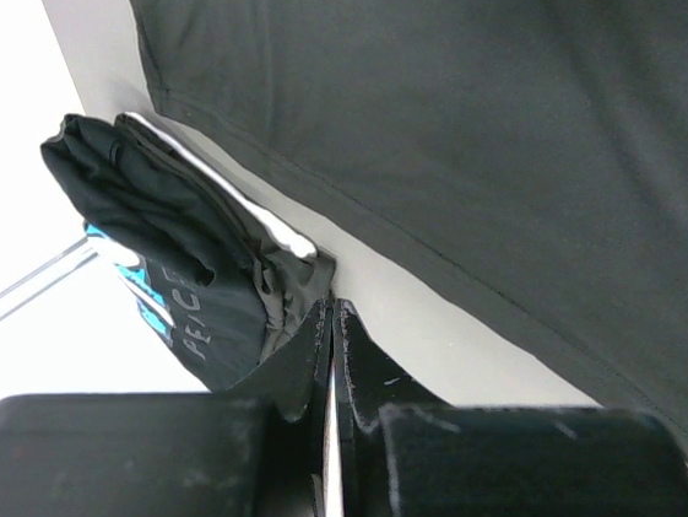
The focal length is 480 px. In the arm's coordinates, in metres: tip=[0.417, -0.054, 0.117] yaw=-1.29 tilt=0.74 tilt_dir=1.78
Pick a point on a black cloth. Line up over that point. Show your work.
Black cloth: at (499, 119)
Where the gripper would land: (489, 171)
Error right in the picture ≈ -0.002 m
Error up in the picture ≈ 0.023 m
Picture right, in the arm's axes = (cos(yaw), sin(yaw)) = (cos(-1.29), sin(-1.29)) = (0.277, -0.961)
Picture up, in the arm's axes = (-sin(yaw), cos(yaw)) = (0.961, 0.277)
Move = error right × picture right + error up × picture up = -0.002 × (0.277, -0.961) + 0.023 × (0.961, 0.277) = (0.022, 0.008) m
New position = tip + move = (0.417, -0.054) + (0.022, 0.008) = (0.439, -0.046) m
Length of the move = √(0.022² + 0.008²) = 0.023 m
Lined up already (within 0.02 m)? 0.023 ≥ 0.02, so no
